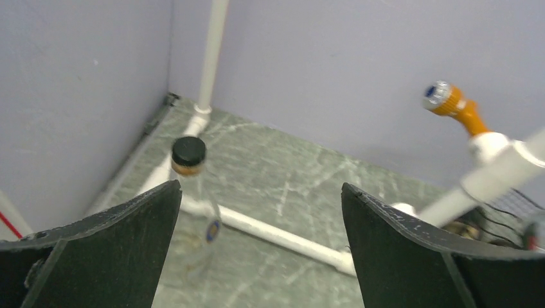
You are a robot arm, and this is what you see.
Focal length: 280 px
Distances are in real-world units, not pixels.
Q: How far apart, point to point, are the spot at (102, 174) and the spot at (530, 178)?
A: approx. 555 mm
Q: From this vantage point, how far off is the spot at (277, 280)?
A: approx. 438 mm
Q: Guess how far the spot at (530, 178) is from the lens.
A: approx. 254 mm
Q: distance from camera to the spot at (360, 275)?
A: approx. 116 mm
Q: What's the distance to the spot at (92, 128) from the camera position?
A: approx. 382 mm
Q: Camera distance of the spot at (102, 174)?
A: approx. 453 mm
